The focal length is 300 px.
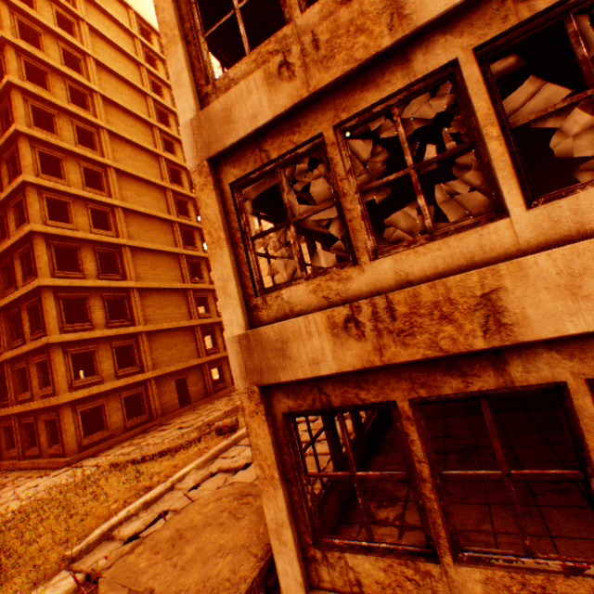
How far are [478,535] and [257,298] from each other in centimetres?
395

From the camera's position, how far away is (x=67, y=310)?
2205 centimetres

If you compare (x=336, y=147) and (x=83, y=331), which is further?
(x=83, y=331)

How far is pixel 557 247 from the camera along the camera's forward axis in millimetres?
2445

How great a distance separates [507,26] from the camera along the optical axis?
258 cm

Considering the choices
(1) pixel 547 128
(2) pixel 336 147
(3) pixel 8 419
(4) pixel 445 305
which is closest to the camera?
(4) pixel 445 305

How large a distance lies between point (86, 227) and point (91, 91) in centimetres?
1114

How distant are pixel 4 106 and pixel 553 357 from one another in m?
27.5

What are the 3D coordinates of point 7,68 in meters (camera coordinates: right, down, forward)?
(-17.05, -13.49, 17.52)

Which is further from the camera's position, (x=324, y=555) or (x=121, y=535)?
(x=121, y=535)

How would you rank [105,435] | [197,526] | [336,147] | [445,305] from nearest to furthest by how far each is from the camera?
[445,305] < [336,147] < [197,526] < [105,435]

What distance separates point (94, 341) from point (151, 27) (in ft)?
105

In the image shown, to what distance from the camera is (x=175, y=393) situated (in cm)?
2138

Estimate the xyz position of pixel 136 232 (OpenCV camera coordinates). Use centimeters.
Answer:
(-1191, -480, 2209)

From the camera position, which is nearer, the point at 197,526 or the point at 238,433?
the point at 197,526

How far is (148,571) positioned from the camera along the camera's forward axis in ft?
13.9

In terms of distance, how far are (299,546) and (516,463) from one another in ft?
12.3

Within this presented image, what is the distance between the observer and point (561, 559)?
99.3 inches

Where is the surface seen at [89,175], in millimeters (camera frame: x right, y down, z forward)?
(-15147, -8844, 21688)

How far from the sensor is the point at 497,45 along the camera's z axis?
266cm

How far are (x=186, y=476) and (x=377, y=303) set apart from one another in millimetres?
8248

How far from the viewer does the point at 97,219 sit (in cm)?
2202

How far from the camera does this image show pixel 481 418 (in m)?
6.74
